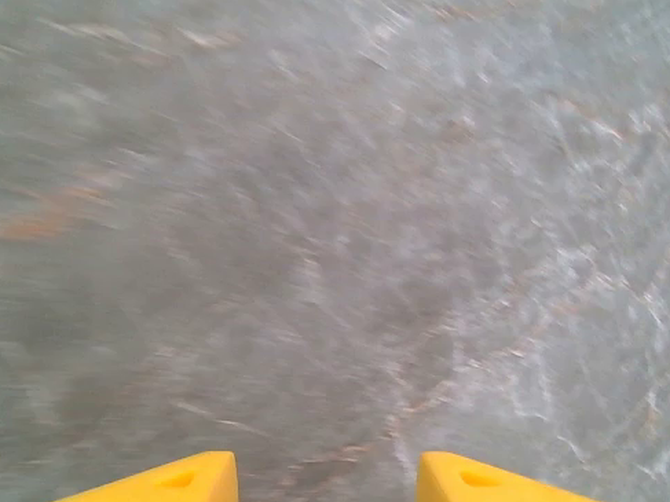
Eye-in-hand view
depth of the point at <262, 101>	16.0 cm.
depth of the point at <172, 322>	14.1 cm.
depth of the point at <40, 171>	12.9 cm.
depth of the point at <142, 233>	13.9 cm.
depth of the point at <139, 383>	13.6 cm.
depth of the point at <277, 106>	16.2 cm.
